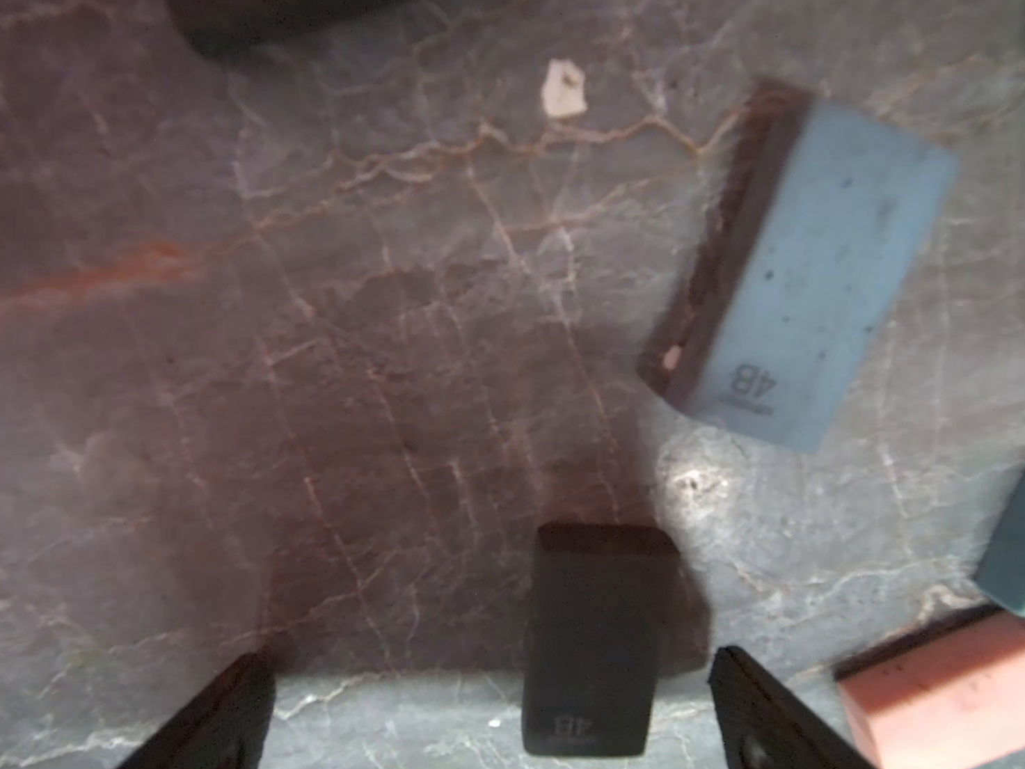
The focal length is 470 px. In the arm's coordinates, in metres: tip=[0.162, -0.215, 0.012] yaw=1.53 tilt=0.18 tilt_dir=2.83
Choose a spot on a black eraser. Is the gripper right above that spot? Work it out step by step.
Black eraser: pixel (604, 569)
Spot straight below the gripper: (490, 659)
Offset right in the picture: about 0.020 m
Offset up in the picture: about 0.027 m
Picture right, in the arm's axes = (cos(yaw), sin(yaw)) = (cos(1.53), sin(1.53)) = (0.041, 0.999)
Picture up, in the arm's axes = (-sin(yaw), cos(yaw)) = (-0.999, 0.041)
Move = offset right * picture right + offset up * picture up = 0.020 * (0.041, 0.999) + 0.027 * (-0.999, 0.041) = (-0.026, 0.021) m
Goal = tip + move = (0.162, -0.215) + (-0.026, 0.021) = (0.136, -0.194) m
Length of the move = sqrt((-0.026)^2 + 0.021^2) = 0.033 m
Lined up (within 0.02 m)? 0.033 >= 0.02, so no
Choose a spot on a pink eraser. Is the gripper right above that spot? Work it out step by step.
Pink eraser: pixel (994, 687)
Spot straight below the gripper: (490, 659)
Offset right in the picture: about 0.100 m
Offset up in the picture: about -0.001 m
Picture right, in the arm's axes = (cos(yaw), sin(yaw)) = (cos(1.53), sin(1.53)) = (0.041, 0.999)
Picture up, in the arm's axes = (-sin(yaw), cos(yaw)) = (-0.999, 0.041)
Move = offset right * picture right + offset up * picture up = 0.100 * (0.041, 0.999) + (-0.001) * (-0.999, 0.041) = (0.005, 0.100) m
Goal = tip + move = (0.162, -0.215) + (0.005, 0.100) = (0.167, -0.115) m
Length of the move = sqrt(0.005^2 + 0.100^2) = 0.100 m
Lined up (within 0.02 m)? 0.100 >= 0.02, so no
